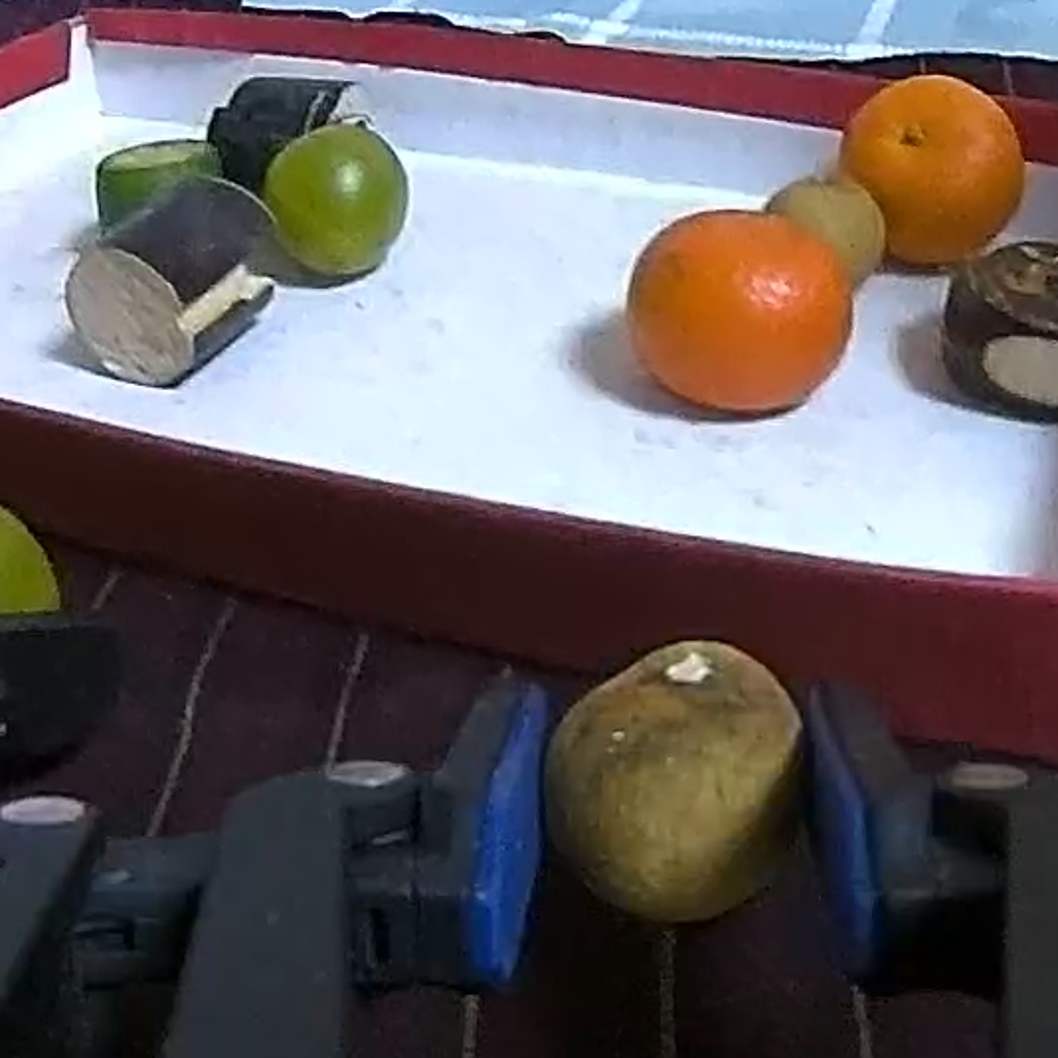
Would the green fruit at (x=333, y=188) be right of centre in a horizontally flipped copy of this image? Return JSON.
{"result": "yes"}
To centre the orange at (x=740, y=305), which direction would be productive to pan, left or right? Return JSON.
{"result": "right"}
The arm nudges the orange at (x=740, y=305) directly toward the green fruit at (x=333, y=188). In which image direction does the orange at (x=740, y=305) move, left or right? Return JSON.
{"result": "left"}
